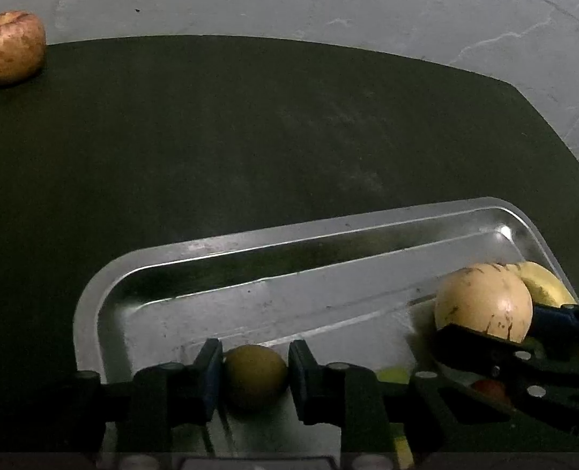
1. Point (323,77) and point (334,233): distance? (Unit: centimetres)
It's about 19.8 centimetres.
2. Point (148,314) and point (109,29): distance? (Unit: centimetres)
It's about 29.5 centimetres.
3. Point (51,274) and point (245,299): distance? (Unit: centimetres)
It's about 10.3 centimetres.
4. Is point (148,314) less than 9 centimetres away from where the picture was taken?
no
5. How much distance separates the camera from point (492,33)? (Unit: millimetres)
It's roughly 433 millimetres from the lens.
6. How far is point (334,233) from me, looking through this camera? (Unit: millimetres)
Roughly 213 millimetres.
